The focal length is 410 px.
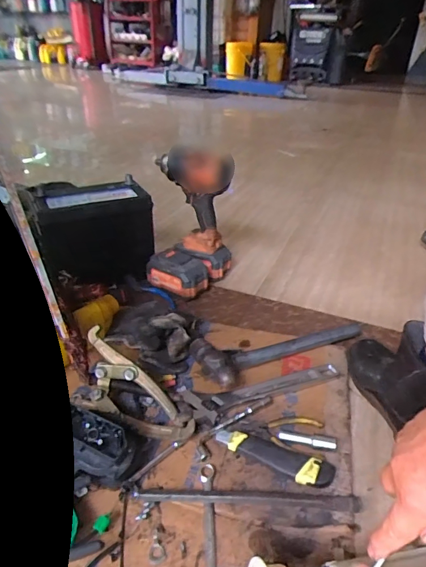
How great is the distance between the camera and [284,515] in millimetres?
502

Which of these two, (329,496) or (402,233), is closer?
(329,496)

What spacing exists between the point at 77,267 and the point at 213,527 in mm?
590

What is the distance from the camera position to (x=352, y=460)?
0.579 metres

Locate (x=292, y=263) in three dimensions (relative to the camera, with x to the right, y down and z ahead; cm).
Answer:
(20.5, -5.1, 106.7)

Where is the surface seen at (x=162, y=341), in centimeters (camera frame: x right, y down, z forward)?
(-8.8, 10.2, 72.0)

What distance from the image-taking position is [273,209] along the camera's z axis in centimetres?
135.5

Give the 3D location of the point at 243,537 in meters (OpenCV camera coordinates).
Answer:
(0.035, 0.296, 0.480)

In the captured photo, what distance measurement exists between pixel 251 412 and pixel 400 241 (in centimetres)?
83.3

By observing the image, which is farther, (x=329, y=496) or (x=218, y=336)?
(x=218, y=336)

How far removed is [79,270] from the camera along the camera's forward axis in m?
0.890

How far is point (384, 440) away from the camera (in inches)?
23.82

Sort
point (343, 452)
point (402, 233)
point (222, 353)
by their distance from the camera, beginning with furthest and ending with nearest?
point (402, 233), point (222, 353), point (343, 452)

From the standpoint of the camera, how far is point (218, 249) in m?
0.947

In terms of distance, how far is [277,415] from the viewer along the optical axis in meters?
0.632

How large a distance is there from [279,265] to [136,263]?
1.199ft

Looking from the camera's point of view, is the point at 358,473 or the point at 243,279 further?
the point at 243,279

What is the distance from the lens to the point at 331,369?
2.324ft

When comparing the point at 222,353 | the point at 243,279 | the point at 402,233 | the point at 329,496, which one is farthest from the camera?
the point at 402,233

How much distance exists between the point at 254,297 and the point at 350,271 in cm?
29.0

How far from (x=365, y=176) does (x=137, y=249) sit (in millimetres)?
1209

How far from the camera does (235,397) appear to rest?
25.34 inches

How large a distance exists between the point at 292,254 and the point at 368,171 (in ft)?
3.075
